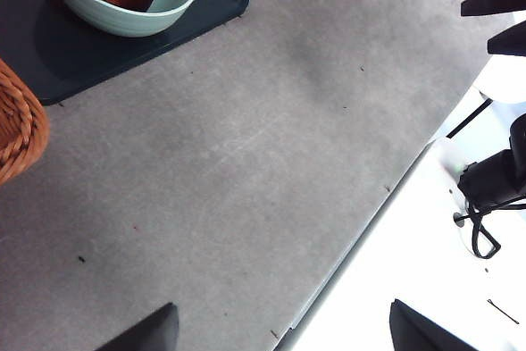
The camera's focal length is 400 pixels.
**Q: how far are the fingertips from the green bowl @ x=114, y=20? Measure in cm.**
approx 28.5 cm

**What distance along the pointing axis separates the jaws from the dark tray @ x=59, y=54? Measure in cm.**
Close to 24.0 cm.

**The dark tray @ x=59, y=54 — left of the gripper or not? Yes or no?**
yes

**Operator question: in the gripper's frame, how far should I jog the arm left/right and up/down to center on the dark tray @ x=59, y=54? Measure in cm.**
Go 17.9 cm left and 7.8 cm up.

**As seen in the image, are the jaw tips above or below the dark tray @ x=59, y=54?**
The jaw tips appear below the dark tray @ x=59, y=54 in the image.

